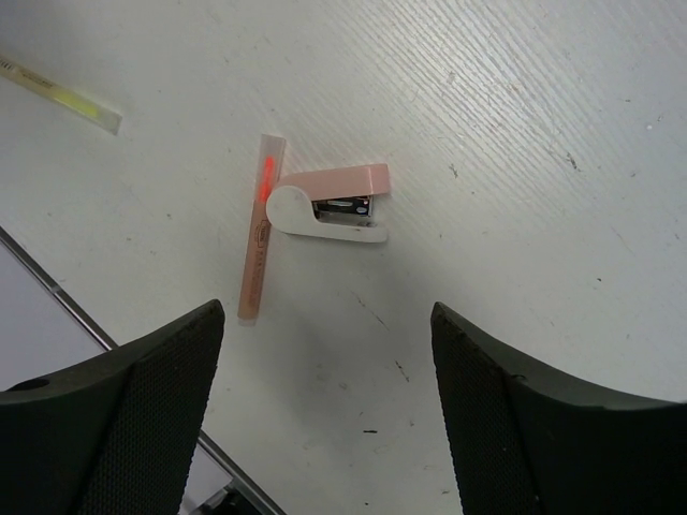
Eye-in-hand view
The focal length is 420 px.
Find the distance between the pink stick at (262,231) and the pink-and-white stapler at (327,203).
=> 48 mm
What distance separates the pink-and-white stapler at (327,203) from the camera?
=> 229 mm
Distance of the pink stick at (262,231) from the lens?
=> 252 mm
